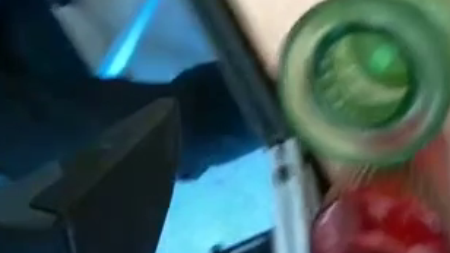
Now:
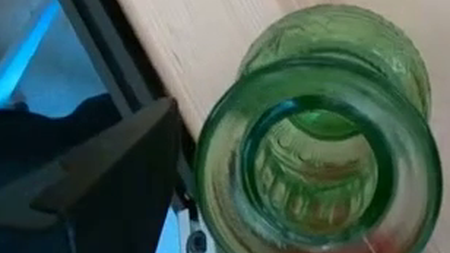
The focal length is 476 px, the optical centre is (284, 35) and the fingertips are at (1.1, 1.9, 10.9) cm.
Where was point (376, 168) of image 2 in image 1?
[404, 88]
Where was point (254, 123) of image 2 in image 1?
[324, 35]
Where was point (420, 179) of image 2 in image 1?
[435, 97]
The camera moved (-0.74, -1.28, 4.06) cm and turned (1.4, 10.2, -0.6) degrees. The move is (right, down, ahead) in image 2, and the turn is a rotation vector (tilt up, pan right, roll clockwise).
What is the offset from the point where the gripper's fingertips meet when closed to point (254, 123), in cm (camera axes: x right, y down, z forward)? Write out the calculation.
Match in image 1: (324, 35)
Lens distortion: small
Without the rotation = (324, 35) rotated by (-1.4, -10.2, 0.6) degrees = (239, 47)
Parallax in y = 47 - 123 = -76 px
Pixels from centre = 47 - 35 = 12 px
Depth = (focal length · move down - pixels from centre · move ahead) / parallax = (476 · (-1.28) - 12 · 4.06) / (-76) = (-609.28 - 48.72) / (-76) = -658 / (-76) = 8.7 cm
Right of the camera = (x - centre x) · depth / focal length = (254 - 284) · 8.7 / 476 = -0.5 cm
Down from the camera = (y - centre y) · depth / focal length = (123 - 35) · 8.7 / 476 = 1.6 cm
From the fingertips = (right, down, depth) - fingertips = (-0.5, 1.6, 8.7) - (1.1, 1.9, 10.9) = (-1.6, -0.3, -2.2) cm
Between the fingers? maybe
